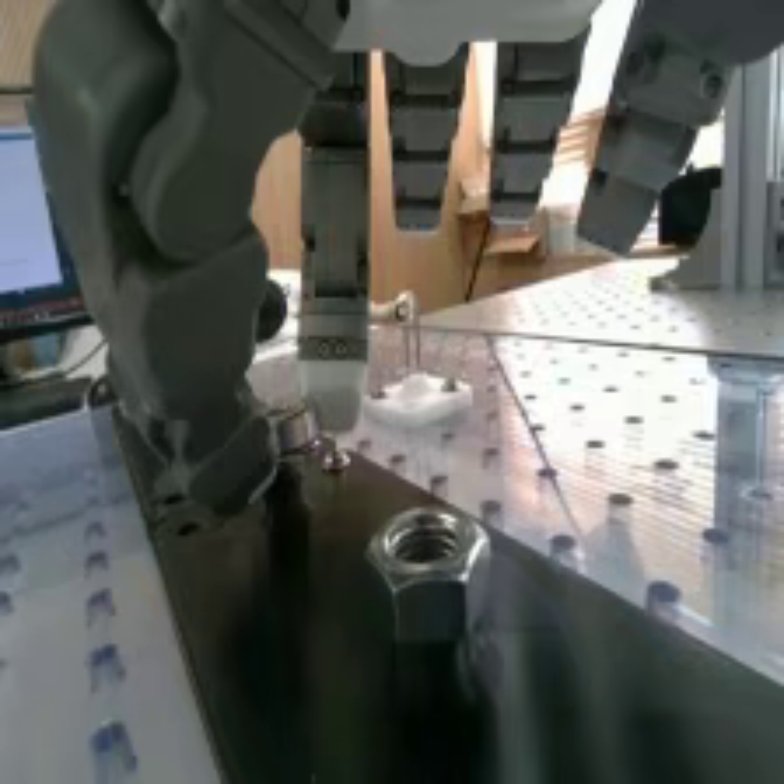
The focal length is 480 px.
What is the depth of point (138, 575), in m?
0.14
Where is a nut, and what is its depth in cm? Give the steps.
Position in the image: (435, 565)
Endpoints: (379, 575), (488, 575)
Apparent size = 488 - 379 = 109 px
Real size: about 1.8 cm
Depth = focal length * real size / apparent size = 480 * 1.8 / 109 = 7.9 cm
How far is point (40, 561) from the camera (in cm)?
15.4
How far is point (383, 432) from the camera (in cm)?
20.8
